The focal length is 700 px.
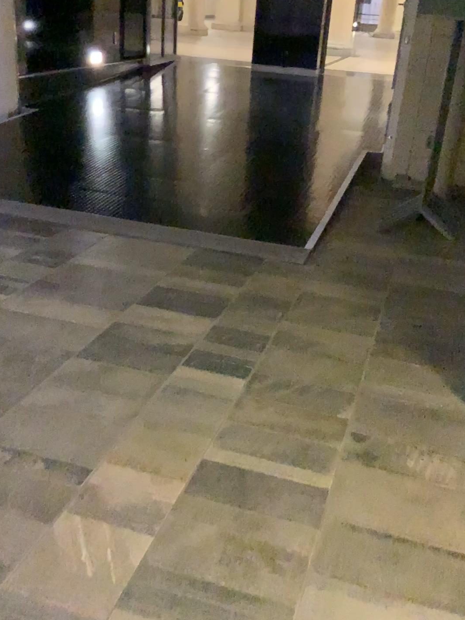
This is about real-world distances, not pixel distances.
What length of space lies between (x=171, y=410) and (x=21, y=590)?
0.97 metres

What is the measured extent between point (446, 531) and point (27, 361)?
1.79 m

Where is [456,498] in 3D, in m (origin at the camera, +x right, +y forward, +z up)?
(0.74, 2.30, -0.62)

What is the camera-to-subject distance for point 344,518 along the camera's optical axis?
2.19 meters

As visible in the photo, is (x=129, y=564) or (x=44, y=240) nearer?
(x=129, y=564)

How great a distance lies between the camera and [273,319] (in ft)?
11.6

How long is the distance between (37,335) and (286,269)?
1595mm

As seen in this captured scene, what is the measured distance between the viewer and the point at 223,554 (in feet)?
6.59

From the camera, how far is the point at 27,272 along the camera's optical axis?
3.87 metres

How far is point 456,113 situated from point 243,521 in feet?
11.7

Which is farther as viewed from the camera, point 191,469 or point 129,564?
point 191,469

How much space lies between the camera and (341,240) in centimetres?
472

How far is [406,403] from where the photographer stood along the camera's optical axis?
2.84 metres

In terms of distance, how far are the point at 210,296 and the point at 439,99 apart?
2294 mm

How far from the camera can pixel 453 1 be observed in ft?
14.8

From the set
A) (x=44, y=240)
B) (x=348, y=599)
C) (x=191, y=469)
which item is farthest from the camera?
(x=44, y=240)

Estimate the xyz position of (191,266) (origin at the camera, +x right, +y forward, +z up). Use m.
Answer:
(-0.24, 4.11, 0.26)

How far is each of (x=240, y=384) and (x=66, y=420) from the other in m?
0.73

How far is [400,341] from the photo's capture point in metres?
3.37

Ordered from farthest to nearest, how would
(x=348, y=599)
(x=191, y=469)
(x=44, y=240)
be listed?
(x=44, y=240), (x=191, y=469), (x=348, y=599)

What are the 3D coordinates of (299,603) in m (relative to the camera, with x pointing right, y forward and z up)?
(0.18, 1.87, -0.78)

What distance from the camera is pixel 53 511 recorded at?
6.96 ft
